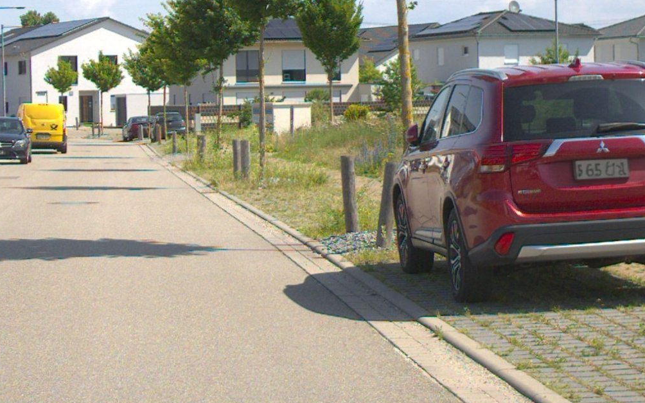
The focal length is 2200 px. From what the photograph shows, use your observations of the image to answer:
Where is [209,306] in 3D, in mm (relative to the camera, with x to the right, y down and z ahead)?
(-825, 767, 16145)

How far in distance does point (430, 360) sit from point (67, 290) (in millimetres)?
5207

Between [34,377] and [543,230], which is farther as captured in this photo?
[543,230]

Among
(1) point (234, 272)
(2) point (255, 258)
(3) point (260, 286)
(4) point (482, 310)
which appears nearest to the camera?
(4) point (482, 310)

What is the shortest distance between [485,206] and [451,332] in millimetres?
1287

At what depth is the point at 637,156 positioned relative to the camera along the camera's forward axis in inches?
588

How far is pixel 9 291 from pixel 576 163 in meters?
4.92

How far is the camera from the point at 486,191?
15.1m

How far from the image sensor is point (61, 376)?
1209 cm

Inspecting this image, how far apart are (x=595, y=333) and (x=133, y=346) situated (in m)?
2.85

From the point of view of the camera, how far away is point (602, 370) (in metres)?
12.1

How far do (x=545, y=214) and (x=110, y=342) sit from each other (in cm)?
314

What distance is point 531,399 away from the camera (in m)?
11.3

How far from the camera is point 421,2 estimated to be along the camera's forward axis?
21883 millimetres

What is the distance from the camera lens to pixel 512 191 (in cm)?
1492

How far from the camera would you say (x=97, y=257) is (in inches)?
829

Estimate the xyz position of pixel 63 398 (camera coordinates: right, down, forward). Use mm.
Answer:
(-1319, 996, 11183)

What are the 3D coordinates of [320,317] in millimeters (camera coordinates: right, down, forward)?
(-15, 797, 15366)

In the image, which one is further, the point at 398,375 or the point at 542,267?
the point at 542,267

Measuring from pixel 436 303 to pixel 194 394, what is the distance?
4.83m

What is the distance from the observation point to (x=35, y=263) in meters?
20.3

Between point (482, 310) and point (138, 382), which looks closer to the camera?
point (138, 382)

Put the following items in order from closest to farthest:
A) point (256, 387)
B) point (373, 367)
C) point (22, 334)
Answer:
point (256, 387), point (373, 367), point (22, 334)
